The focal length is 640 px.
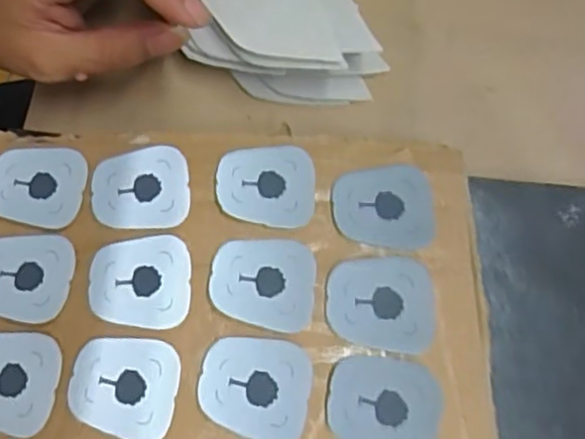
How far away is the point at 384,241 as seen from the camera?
0.258 meters

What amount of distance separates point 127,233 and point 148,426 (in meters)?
0.069

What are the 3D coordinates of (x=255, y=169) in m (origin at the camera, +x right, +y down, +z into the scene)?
(-0.016, -0.021, 0.258)

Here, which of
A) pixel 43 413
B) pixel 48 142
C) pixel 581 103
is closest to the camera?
pixel 43 413

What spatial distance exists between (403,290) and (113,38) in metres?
0.149

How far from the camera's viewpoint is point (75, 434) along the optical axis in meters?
0.235

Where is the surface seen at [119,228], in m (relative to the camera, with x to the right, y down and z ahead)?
(-0.069, 0.003, 0.251)

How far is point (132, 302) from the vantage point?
0.245 meters

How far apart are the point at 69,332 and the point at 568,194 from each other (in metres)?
0.202

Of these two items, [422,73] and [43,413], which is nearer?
[43,413]

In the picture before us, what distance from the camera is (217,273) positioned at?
9.71 inches

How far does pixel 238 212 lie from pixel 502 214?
0.105m

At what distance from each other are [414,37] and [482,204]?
90 millimetres

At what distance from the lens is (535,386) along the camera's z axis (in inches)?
10.09

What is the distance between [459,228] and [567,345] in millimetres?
54

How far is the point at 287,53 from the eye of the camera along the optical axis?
0.263 m

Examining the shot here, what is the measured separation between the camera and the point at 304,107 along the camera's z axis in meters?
0.297

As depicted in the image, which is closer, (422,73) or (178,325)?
(178,325)

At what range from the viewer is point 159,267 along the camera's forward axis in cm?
24.8

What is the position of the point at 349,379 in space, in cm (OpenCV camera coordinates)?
(1.8, 5.5, 24.6)

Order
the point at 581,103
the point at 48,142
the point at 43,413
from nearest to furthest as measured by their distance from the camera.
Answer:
1. the point at 43,413
2. the point at 48,142
3. the point at 581,103

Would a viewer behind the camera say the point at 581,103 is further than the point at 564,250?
Yes

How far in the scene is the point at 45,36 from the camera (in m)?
0.242
